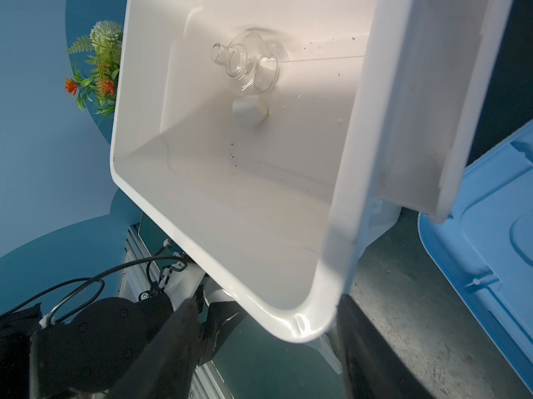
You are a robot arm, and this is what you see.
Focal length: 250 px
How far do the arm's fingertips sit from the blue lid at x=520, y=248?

around 0.207 metres

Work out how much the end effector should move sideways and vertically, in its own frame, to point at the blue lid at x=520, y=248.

right by 0.190 metres; down by 0.042 metres

